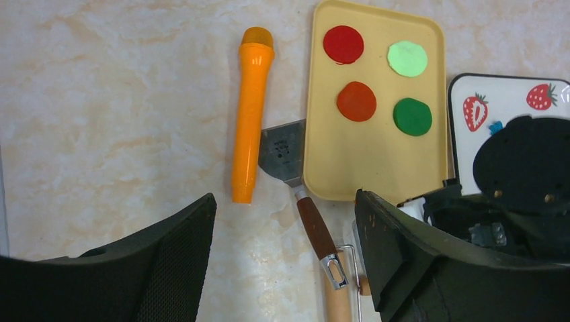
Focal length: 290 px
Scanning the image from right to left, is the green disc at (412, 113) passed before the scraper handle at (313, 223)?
yes
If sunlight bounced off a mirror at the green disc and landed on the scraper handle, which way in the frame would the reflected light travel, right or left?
left
